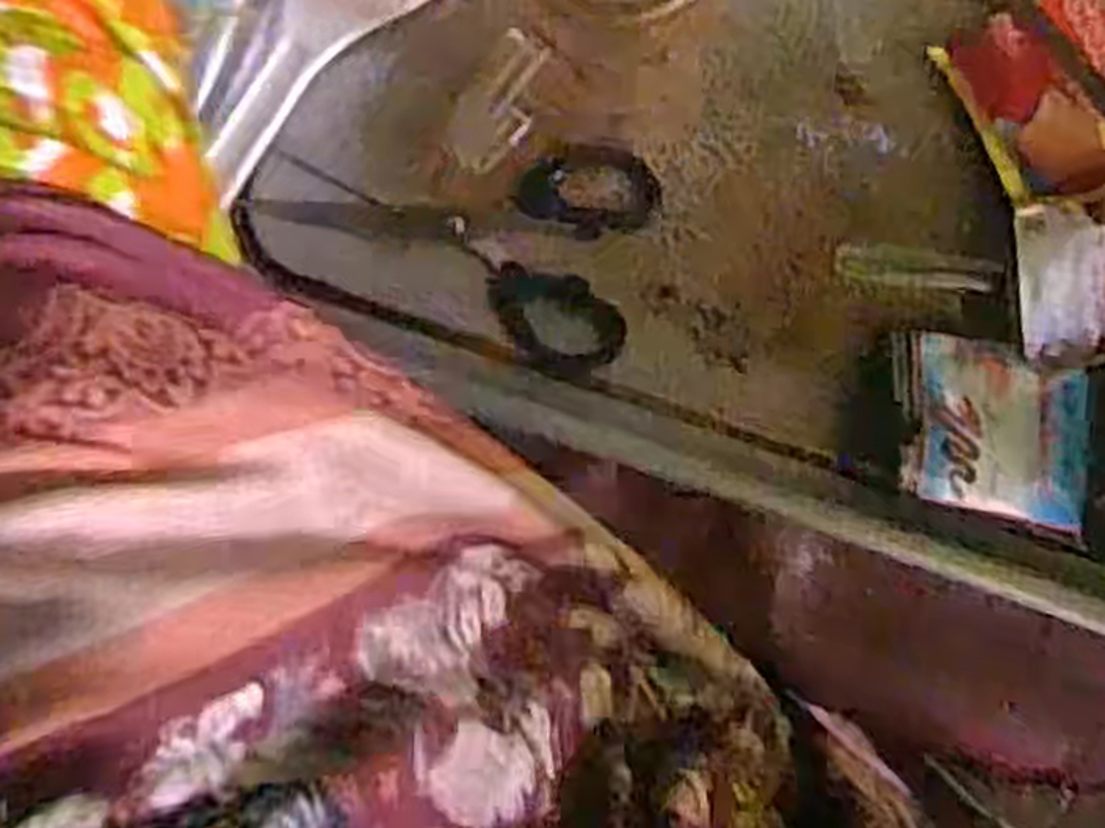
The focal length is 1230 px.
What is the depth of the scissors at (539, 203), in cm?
45.3
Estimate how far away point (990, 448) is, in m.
0.437
